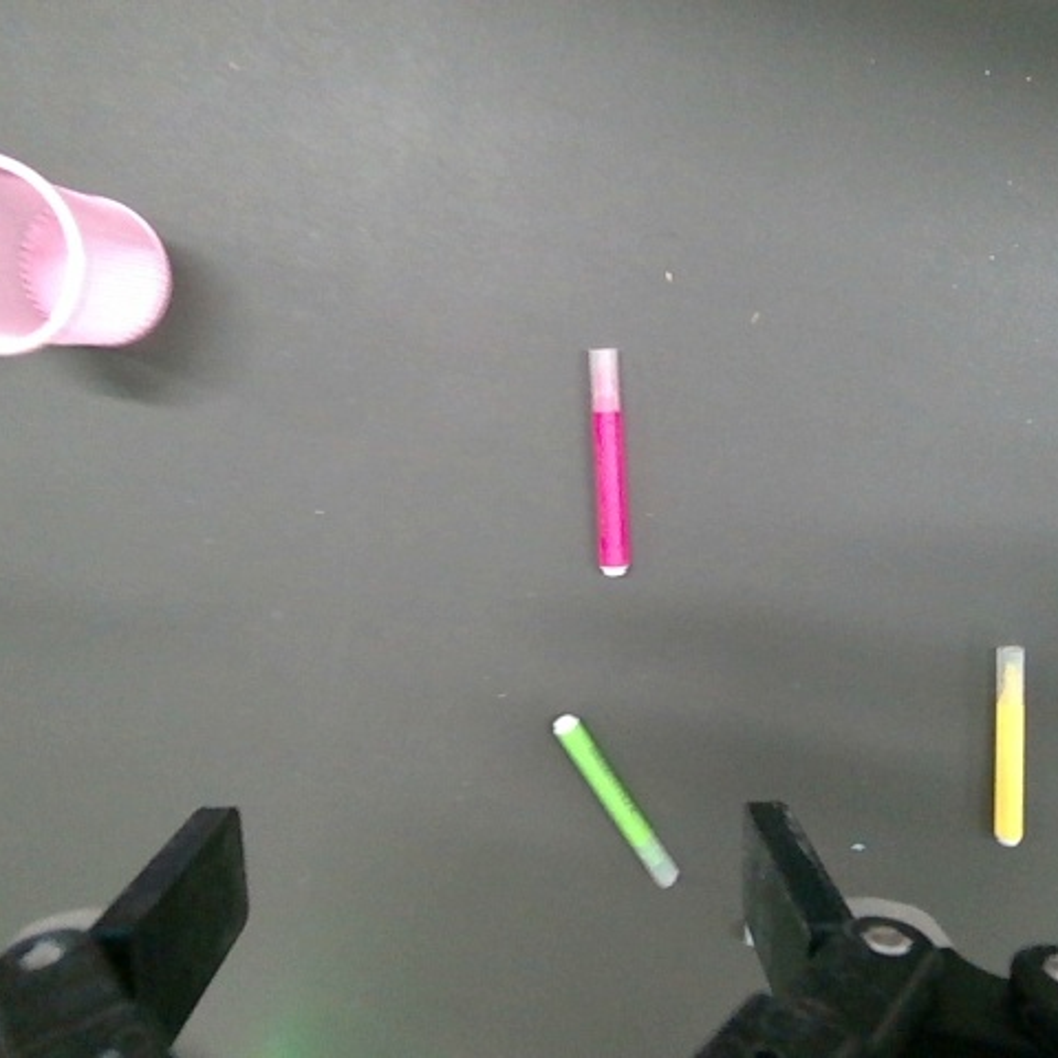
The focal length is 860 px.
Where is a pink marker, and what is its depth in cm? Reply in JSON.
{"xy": [607, 461], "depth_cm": 49.6}
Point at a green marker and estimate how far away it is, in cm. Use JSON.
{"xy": [613, 799], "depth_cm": 53.8}
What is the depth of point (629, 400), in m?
0.50
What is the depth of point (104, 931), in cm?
11.6
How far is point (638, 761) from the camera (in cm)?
54.6
